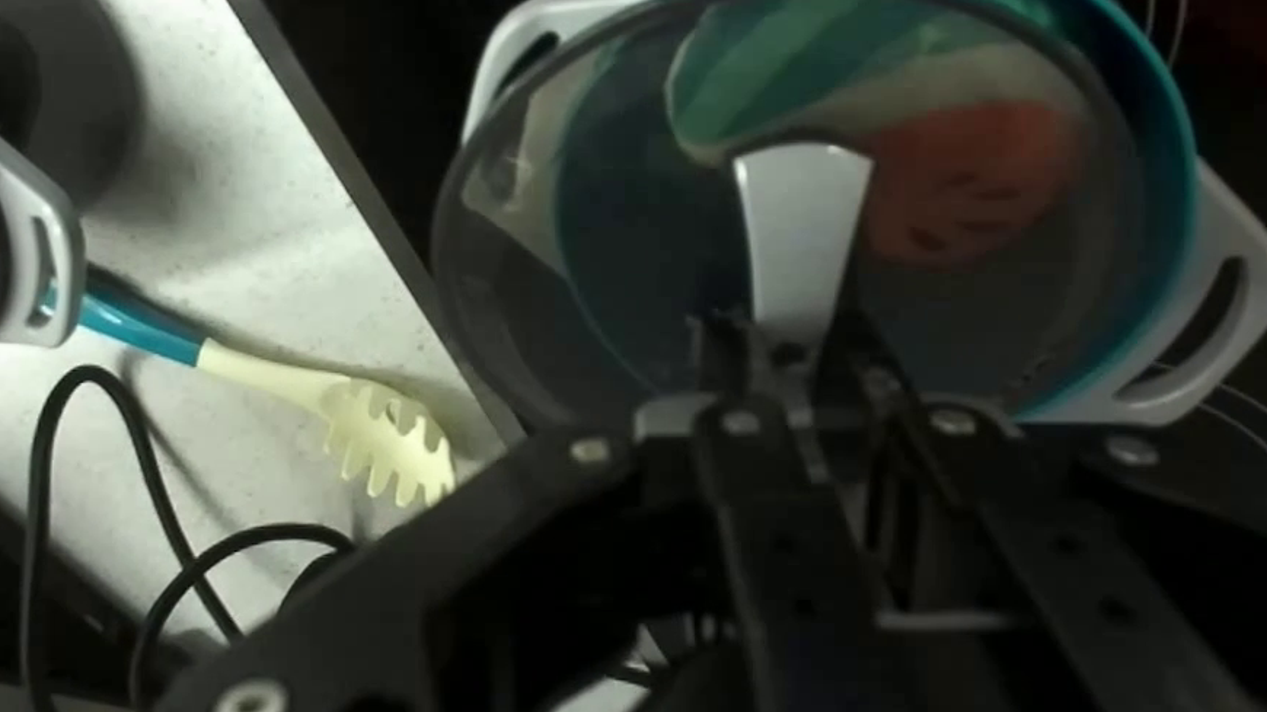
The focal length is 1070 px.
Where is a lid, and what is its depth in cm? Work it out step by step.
Pixel: (891, 69)
Endpoints: (437, 215), (1139, 173)
Span in the image = √((1139 - 437)² + (215 - 173)²) = 703 px
Physical span ≈ 10.4 cm
Depth = focal length · physical span / span in the image = 1070 · 10.4 / 703 = 15.8 cm
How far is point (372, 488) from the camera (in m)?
0.364
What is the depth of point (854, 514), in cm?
13.8
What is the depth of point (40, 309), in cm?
26.9
